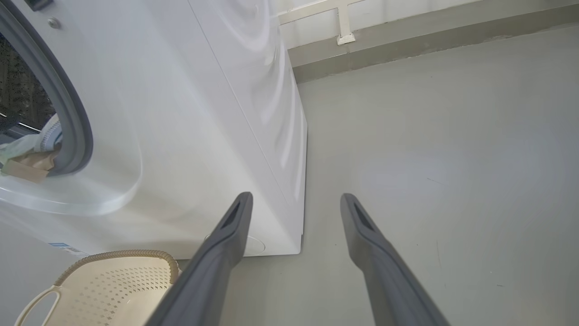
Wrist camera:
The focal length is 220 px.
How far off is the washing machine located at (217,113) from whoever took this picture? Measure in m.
0.202
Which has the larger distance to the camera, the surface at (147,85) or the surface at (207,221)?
surface at (207,221)
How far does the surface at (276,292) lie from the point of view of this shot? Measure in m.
0.388
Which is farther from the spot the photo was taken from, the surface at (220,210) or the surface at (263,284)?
surface at (263,284)
